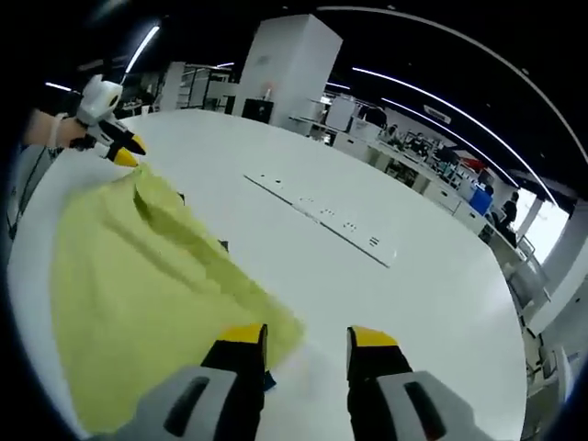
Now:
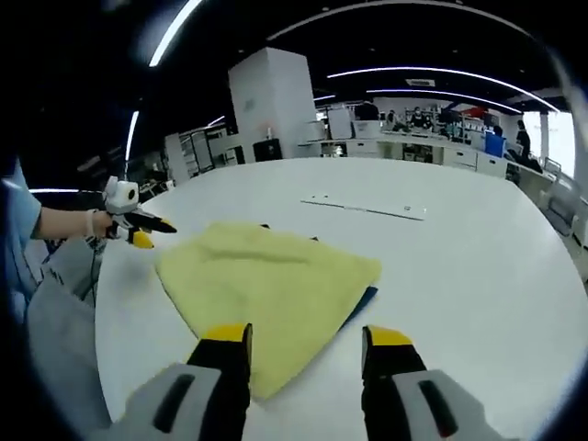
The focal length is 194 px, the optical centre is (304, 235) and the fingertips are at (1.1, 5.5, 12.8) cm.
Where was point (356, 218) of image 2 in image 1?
[300, 229]
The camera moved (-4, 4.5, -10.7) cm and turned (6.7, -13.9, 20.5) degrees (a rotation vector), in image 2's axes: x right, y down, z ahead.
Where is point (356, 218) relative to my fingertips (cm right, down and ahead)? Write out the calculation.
Same point in image 1: (300, 229)
Lens distortion: small
Without the rotation = (300, 229) rotated by (-6.7, 13.9, -20.5) degrees = (349, 245)
Disparity in y = 245 - 218 = 27 px
Pixels from centre = 245 - 235 = 10 px
Depth = (focal length * move down - pixels from centre * move ahead) / disparity = (194 * 4.5 - 10 * (-10.7)) / 27 = (873 - (-107)) / 27 = 980 / 27 = 36.3 cm
Right of the camera ~ 10.1 cm
Down from the camera ~ -3.3 cm
Offset = (right, down, depth) - fingertips = (10.1, -3.3, 36.3) - (1.1, 5.5, 12.8) = (9.0, -8.8, 23.5) cm
Would the fingertips close on that exact spot? no
